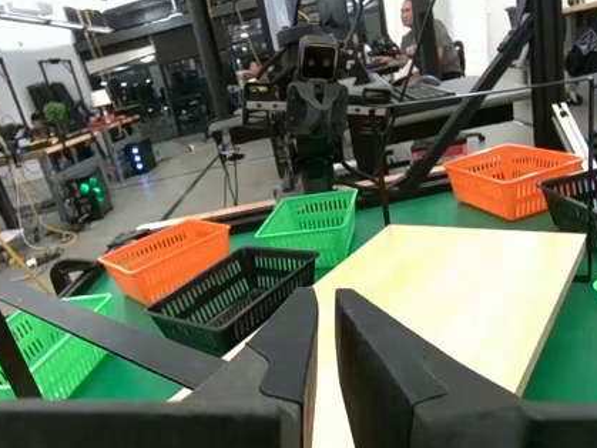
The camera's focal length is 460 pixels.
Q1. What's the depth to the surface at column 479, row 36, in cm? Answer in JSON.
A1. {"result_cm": 378}

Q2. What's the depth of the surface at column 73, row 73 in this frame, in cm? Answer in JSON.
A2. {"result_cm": 429}

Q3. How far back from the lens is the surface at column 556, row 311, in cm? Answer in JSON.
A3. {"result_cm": 34}

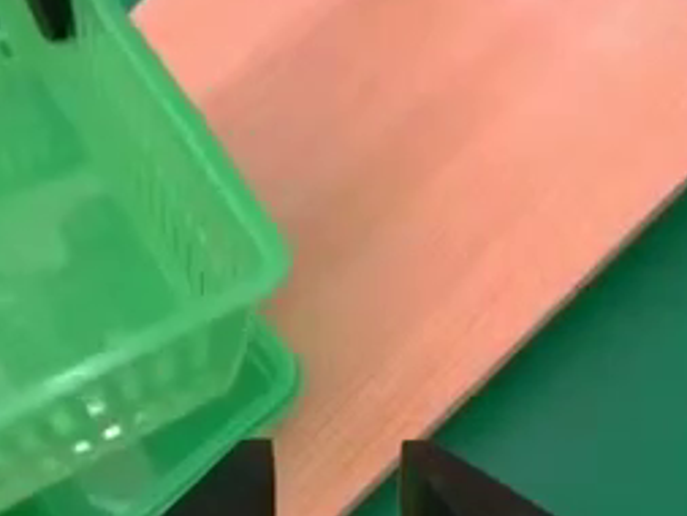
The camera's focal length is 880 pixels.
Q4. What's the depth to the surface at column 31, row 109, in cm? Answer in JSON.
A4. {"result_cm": 26}

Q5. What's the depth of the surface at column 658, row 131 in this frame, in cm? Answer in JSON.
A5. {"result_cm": 29}

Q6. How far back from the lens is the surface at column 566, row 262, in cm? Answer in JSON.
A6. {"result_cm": 28}

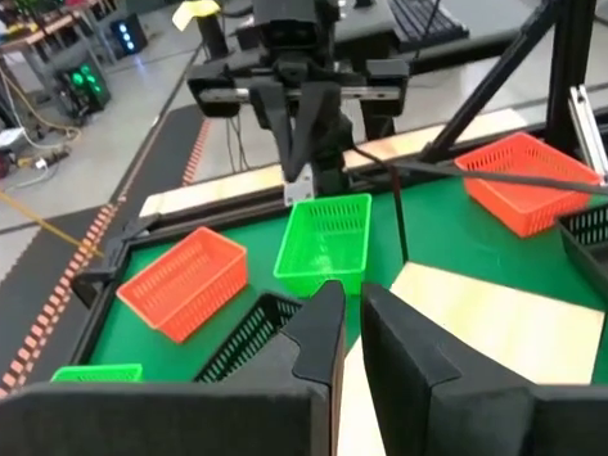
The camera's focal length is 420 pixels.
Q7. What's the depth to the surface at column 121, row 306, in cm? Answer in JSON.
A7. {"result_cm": 62}

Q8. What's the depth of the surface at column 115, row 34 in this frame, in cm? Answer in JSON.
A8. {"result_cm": 481}

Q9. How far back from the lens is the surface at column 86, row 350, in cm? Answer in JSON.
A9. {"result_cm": 56}

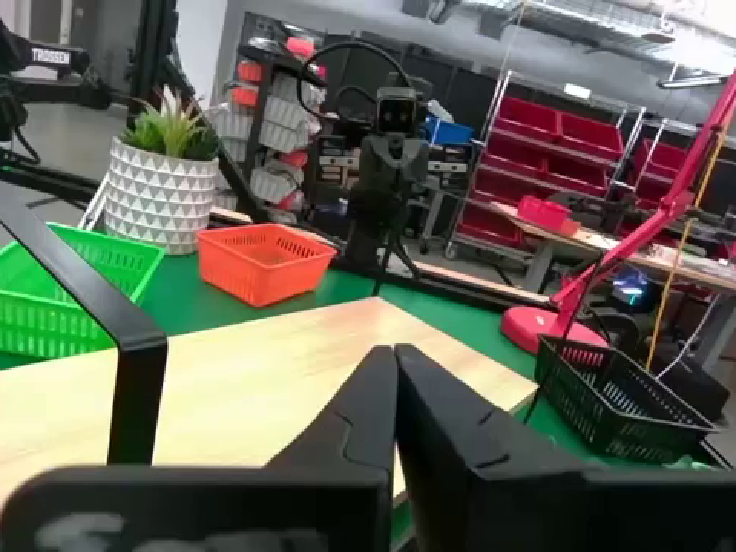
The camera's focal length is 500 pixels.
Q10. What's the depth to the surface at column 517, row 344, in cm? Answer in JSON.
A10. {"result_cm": 66}

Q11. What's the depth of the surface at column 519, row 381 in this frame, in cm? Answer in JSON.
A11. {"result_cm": 45}

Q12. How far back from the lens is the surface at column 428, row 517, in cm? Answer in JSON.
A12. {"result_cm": 8}

